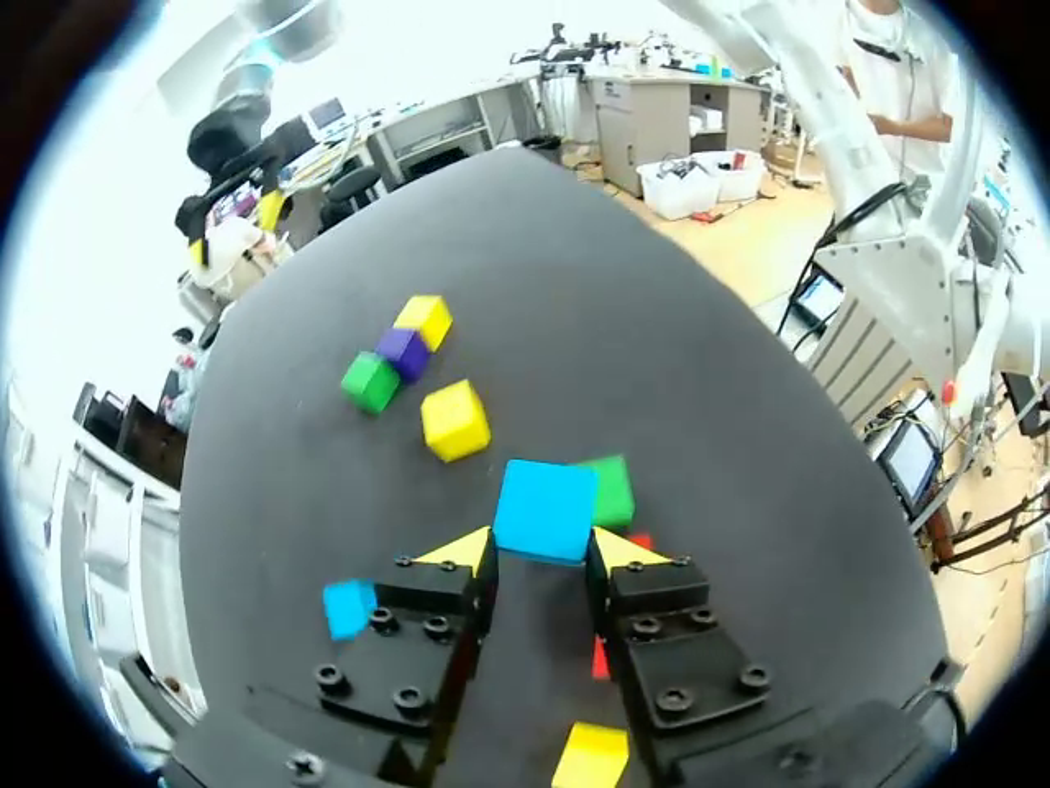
> For the green cube at x=369, y=381, the stationary target, which direction must the free blue cube at x=545, y=508 be moved horizontally in the image?
left
> The direction from the free blue cube at x=545, y=508 to the purple cube at x=402, y=345 in the image: down or up?
up
> Image-space vertical direction needed to move the green cube at x=369, y=381 onto the free blue cube at x=545, y=508: up or down?
down
> In the camera's frame, what displacement brings the free blue cube at x=545, y=508 to where the yellow cube at x=456, y=434 is? Give left/right, up/down and forward/back. Measure in centimeters. Count left and down and forward as positive.
(5.2, -1.8, 8.5)
